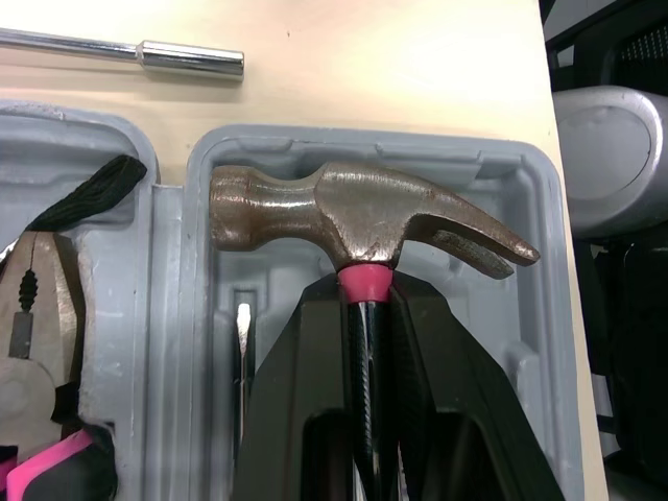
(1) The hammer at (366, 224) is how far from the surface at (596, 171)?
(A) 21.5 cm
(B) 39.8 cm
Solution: (A) 21.5 cm
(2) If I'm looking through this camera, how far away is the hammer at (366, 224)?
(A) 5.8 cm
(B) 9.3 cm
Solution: (B) 9.3 cm
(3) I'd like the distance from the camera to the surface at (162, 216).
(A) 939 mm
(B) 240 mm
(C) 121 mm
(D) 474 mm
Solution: (C) 121 mm
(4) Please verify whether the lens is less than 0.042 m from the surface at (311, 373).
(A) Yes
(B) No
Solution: (B) No
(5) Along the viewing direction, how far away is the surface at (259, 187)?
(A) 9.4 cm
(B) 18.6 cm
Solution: (A) 9.4 cm
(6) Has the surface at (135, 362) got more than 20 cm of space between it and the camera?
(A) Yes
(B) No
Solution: (B) No
